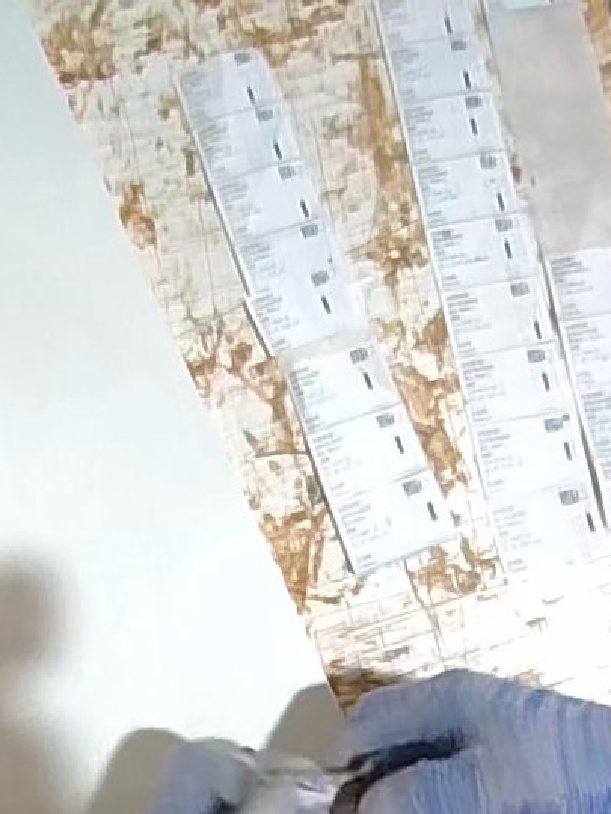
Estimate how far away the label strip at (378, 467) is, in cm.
48.0
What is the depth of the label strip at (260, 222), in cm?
51.4
